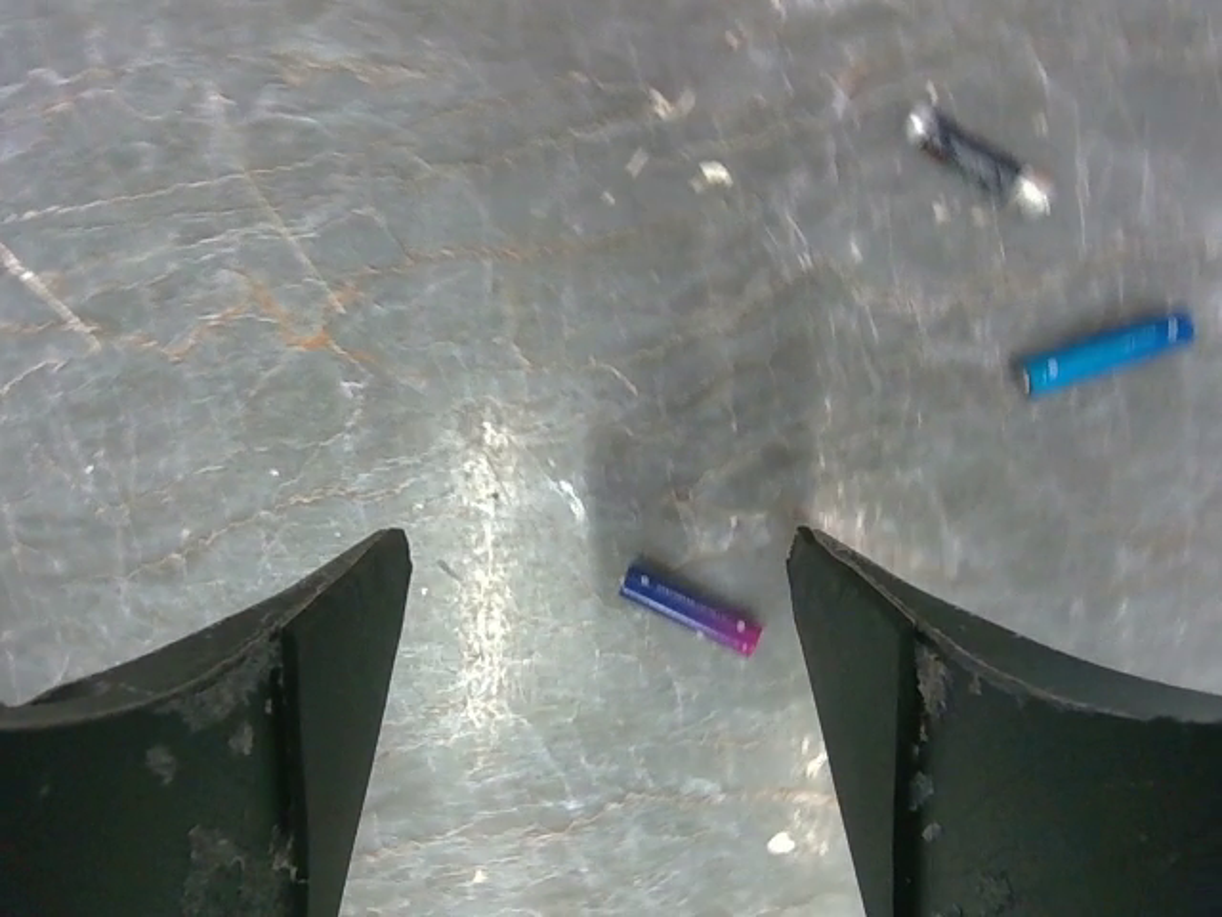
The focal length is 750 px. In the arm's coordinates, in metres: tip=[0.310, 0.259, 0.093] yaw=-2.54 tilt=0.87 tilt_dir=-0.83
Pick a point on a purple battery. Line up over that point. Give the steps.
Purple battery: at (642, 587)
Going straight down, the gripper lands at: (639, 512)
Error right in the image ≈ 0.001 m
Error up in the image ≈ -0.021 m
Image right, in the arm's axes = (cos(yaw), sin(yaw)) = (cos(-2.54), sin(-2.54)) = (-0.824, -0.566)
Image up, in the arm's axes = (-sin(yaw), cos(yaw)) = (0.566, -0.824)
Move = error right × image right + error up × image up = 0.001 × (-0.824, -0.566) + (-0.021) × (0.566, -0.824) = (-0.013, 0.017) m
New position = tip + move = (0.310, 0.259) + (-0.013, 0.017) = (0.297, 0.276) m
Length of the move = √((-0.013)² + 0.017²) = 0.021 m
Lined up already (within 0.02 m)? 0.021 ≥ 0.02, so no
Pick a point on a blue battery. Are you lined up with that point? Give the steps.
Blue battery: at (1110, 352)
Going straight down, the gripper lands at: (639, 512)
Error right in the image ≈ 0.128 m
Error up in the image ≈ 0.045 m
Image right, in the arm's axes = (cos(yaw), sin(yaw)) = (cos(-2.54), sin(-2.54)) = (-0.824, -0.566)
Image up, in the arm's axes = (-sin(yaw), cos(yaw)) = (0.566, -0.824)
Move = error right × image right + error up × image up = 0.128 × (-0.824, -0.566) + 0.045 × (0.566, -0.824) = (-0.080, -0.110) m
New position = tip + move = (0.310, 0.259) + (-0.080, -0.110) = (0.230, 0.149) m
Length of the move = √((-0.080)² + (-0.110)²) = 0.136 m
Lined up (within 0.02 m)? 0.136 ≥ 0.02, so no
